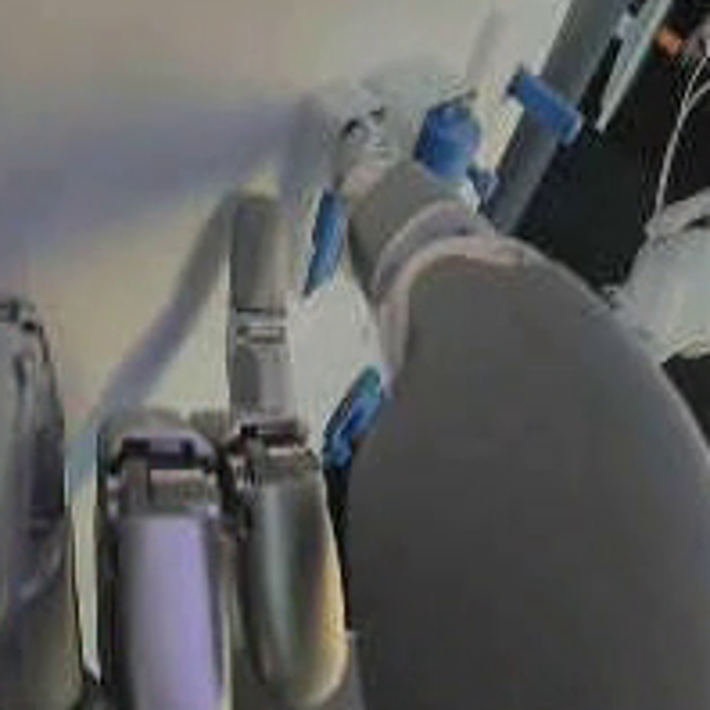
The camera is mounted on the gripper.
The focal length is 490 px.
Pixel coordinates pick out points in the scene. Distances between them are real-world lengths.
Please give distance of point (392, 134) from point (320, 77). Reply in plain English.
Straight line: 1.2 inches.
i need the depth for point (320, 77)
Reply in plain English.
That's 4.8 inches.
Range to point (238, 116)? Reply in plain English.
Close to 4.1 inches.
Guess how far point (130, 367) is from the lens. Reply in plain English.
4.8 inches.
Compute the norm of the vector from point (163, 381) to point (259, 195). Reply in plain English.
Best guess: 2.1 inches.
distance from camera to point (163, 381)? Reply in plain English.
The camera is 5.5 inches from point (163, 381).
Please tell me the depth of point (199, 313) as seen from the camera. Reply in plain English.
The camera is 5.4 inches from point (199, 313).
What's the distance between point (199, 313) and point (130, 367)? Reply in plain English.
Around 1.0 inches.
